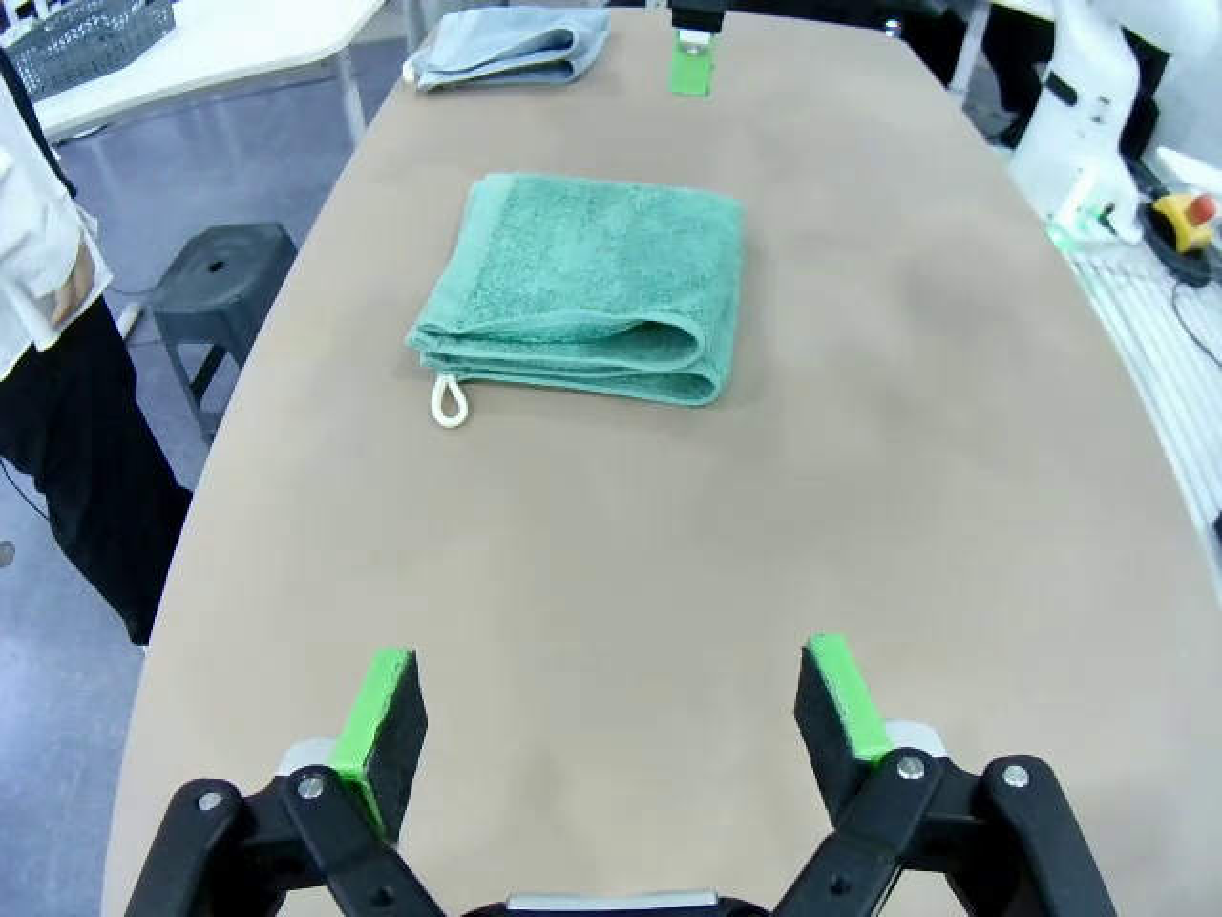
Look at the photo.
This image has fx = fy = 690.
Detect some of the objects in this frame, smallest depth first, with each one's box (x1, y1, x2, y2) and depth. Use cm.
- green towel: [407, 174, 743, 405]; 38.8 cm
- light blue towel: [409, 6, 609, 92]; 61.6 cm
- white table: [36, 0, 384, 145]; 78.9 cm
- gray plastic stool: [147, 224, 298, 439]; 113.4 cm

